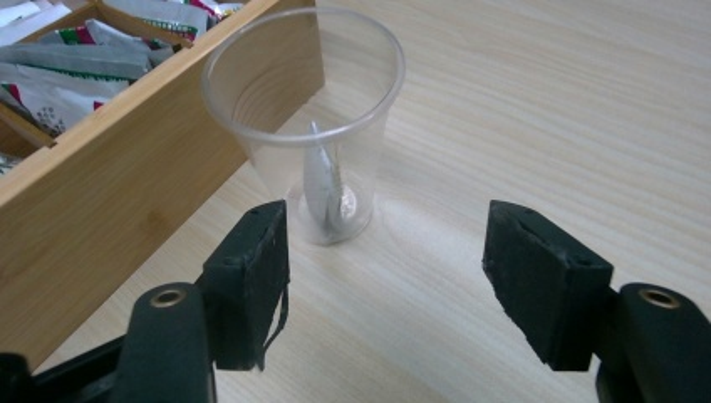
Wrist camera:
Of point <27, 54> and point <443, 37>, the one farther from the camera is point <443, 37>.
The estimated depth of point <44, 140> from the camera is 14 centimetres.
Looking through the camera, point <426, 244> is about 19 centimetres away.
